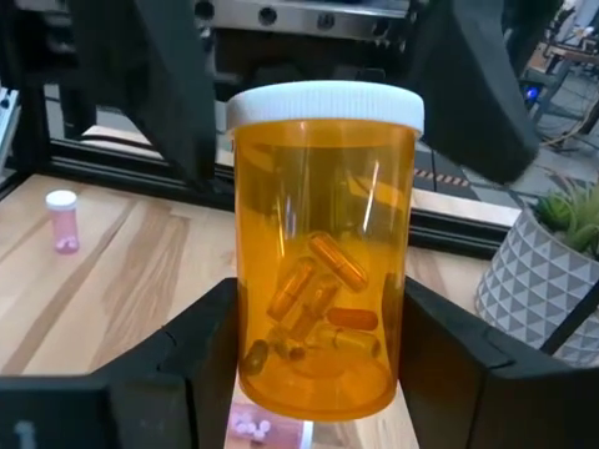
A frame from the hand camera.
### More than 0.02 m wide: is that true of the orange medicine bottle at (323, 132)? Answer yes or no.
Yes.

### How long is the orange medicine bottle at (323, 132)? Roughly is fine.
0.07 m.

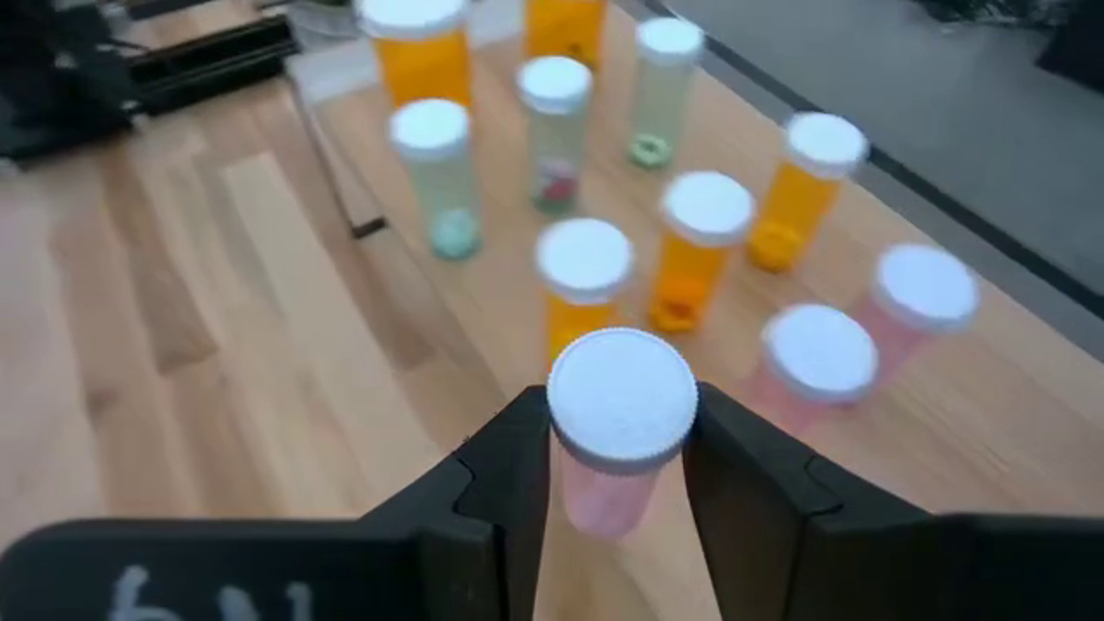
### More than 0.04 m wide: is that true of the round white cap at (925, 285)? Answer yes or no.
No.

